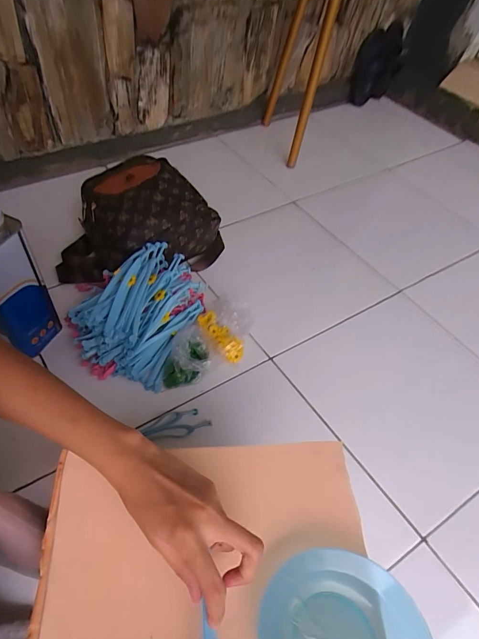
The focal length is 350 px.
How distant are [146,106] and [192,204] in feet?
1.517

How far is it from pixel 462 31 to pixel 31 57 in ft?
4.122

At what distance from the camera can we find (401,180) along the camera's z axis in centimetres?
143.3

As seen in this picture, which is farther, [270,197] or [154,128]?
[270,197]

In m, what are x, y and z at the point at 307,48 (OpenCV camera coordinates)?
(0.170, -0.754, 1.231)

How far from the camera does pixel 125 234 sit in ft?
2.315

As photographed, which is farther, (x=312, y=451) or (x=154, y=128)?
(x=154, y=128)

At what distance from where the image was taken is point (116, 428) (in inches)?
10.70

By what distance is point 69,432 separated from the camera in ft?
0.848

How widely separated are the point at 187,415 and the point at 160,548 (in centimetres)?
37.0

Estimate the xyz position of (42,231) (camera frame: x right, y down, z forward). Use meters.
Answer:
(-0.555, -0.232, 0.955)

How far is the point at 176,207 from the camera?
2.430ft

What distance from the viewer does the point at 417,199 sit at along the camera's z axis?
4.901 feet

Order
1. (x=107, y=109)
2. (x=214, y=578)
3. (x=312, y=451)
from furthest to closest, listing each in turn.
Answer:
(x=107, y=109) > (x=312, y=451) > (x=214, y=578)

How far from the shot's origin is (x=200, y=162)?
4.001 ft

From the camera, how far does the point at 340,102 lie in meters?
1.444

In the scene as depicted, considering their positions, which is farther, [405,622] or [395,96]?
[395,96]

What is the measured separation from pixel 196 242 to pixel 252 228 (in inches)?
8.88

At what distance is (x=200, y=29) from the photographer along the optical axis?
0.963m

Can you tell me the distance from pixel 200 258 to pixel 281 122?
0.695 meters

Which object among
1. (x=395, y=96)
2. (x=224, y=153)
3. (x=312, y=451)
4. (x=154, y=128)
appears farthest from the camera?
(x=395, y=96)

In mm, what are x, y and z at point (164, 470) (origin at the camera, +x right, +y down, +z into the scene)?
(-63, 125, 261)

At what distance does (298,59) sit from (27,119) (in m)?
0.806
